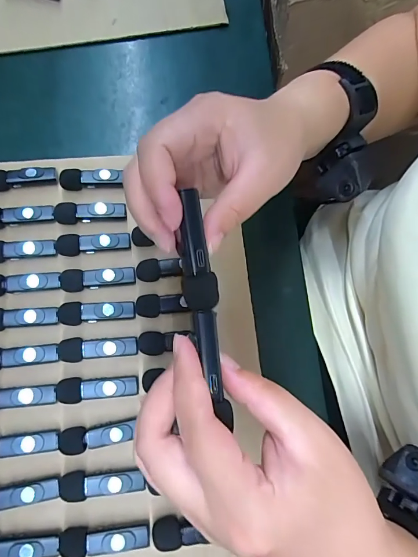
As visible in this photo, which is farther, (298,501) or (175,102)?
(175,102)

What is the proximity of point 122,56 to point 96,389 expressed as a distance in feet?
1.11

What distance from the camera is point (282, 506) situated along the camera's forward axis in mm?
150

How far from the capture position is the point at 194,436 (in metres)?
0.16

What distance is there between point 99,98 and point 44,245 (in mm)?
170

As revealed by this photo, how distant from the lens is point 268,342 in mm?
325

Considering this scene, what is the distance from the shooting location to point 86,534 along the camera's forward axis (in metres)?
0.26

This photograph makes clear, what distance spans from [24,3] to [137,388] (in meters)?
0.43

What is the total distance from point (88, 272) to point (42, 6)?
31.8cm

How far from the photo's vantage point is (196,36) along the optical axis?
0.38m

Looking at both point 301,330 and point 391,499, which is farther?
point 301,330

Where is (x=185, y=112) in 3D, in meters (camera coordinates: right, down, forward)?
(-0.014, -0.086, 0.180)

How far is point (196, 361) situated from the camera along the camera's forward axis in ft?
0.57

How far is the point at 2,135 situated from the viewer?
0.32 metres

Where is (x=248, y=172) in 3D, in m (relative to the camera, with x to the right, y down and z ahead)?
(0.019, -0.058, 0.196)

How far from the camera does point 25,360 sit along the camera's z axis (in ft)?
0.88

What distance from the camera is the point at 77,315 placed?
287 millimetres

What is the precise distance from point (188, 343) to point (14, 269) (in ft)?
0.65

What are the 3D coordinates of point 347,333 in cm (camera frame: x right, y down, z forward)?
(11.5, 4.7, 33.1)

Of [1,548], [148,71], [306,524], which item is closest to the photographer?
[306,524]

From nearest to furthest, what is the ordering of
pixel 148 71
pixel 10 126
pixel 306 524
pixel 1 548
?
1. pixel 306 524
2. pixel 1 548
3. pixel 10 126
4. pixel 148 71

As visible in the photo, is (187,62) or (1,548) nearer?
(1,548)

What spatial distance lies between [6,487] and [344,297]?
1.041ft
